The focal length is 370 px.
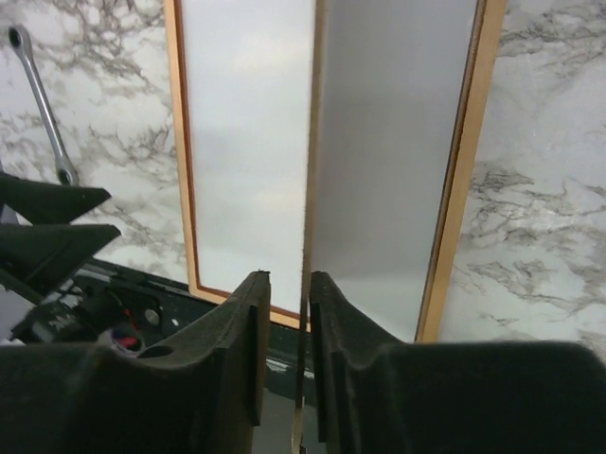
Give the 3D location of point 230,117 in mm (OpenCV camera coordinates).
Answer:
(-87, -129, 430)

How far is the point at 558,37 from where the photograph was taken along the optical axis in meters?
0.287

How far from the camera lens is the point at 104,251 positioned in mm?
614

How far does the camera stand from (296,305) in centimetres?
48.3

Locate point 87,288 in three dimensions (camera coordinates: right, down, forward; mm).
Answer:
(-388, 107, 656)

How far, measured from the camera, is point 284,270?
47.3cm

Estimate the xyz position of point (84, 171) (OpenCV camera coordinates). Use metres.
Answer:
(-0.339, -0.088, 0.565)

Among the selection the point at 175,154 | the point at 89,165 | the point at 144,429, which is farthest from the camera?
the point at 89,165

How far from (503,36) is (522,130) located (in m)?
0.078

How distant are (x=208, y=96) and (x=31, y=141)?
36.9cm

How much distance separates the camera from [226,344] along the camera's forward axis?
0.253 feet

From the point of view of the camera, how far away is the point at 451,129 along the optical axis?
0.340 meters

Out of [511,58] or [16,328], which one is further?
[16,328]

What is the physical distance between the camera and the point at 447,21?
312 millimetres

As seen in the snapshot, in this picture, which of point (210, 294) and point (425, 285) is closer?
point (425, 285)

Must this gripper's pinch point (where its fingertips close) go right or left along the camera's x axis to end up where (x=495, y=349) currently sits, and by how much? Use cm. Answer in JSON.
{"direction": "right", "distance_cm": 2.3}

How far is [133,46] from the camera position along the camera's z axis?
1.480 feet

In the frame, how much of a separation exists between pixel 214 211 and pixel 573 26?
406 mm

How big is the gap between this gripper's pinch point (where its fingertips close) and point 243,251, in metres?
0.348

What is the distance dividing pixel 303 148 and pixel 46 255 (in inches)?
10.25

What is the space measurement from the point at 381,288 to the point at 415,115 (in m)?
0.191

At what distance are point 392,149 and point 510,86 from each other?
11.3 cm

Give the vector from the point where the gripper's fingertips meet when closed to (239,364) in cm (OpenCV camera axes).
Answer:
(-1.0, 1.3, -6.0)

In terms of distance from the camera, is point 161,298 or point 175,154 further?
point 161,298

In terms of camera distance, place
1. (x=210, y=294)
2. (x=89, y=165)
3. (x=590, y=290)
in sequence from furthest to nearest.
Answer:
(x=89, y=165), (x=210, y=294), (x=590, y=290)

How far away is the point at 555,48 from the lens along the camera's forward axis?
28.9 cm

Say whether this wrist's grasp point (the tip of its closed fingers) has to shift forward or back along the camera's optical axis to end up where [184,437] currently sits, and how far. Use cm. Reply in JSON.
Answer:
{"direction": "back", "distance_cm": 9.1}
